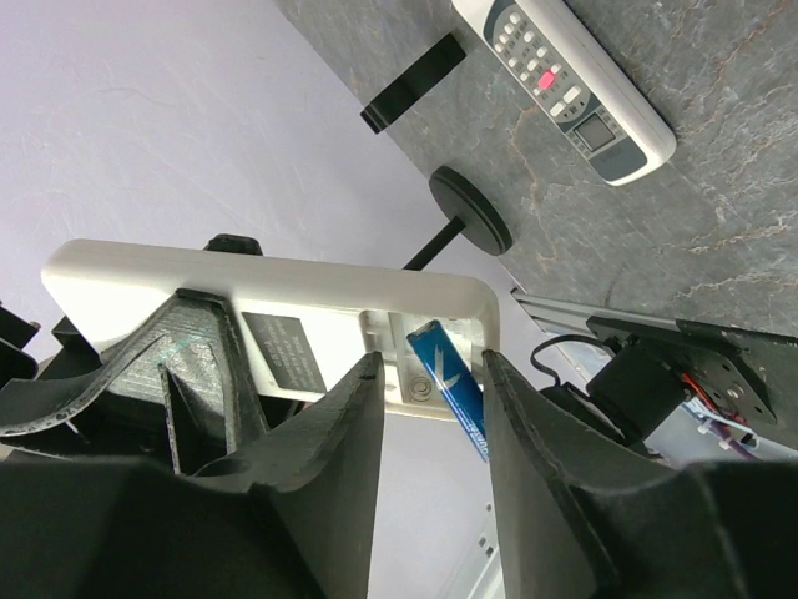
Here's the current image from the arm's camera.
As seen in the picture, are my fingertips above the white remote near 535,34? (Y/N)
N
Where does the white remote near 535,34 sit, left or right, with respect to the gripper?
right
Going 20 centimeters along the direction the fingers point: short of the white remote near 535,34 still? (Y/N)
N
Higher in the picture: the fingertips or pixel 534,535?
the fingertips
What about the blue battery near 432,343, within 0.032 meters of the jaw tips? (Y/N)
Y
